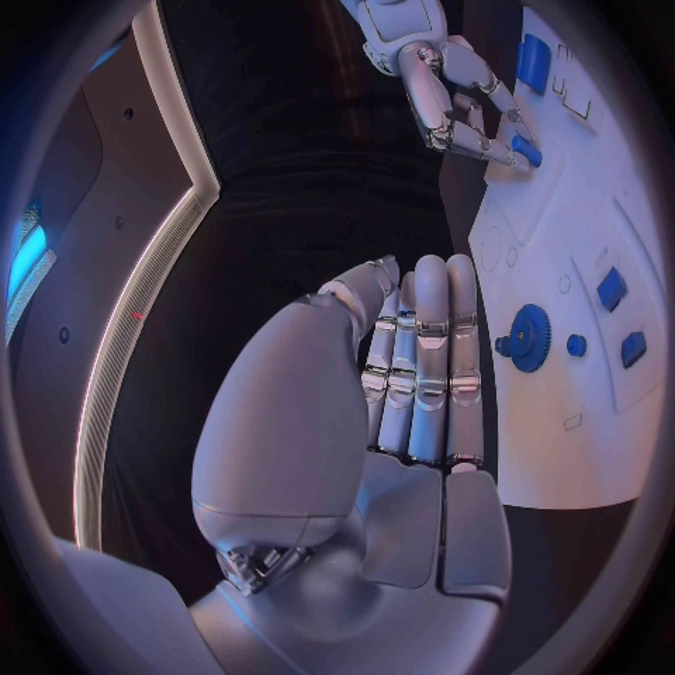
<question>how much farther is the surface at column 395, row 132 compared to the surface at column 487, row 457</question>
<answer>~23.2 inches.</answer>
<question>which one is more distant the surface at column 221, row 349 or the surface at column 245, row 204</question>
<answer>The surface at column 245, row 204.</answer>
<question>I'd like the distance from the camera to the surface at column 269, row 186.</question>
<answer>~43.2 inches.</answer>
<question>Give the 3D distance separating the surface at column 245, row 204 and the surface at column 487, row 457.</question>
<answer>~60.7 inches.</answer>
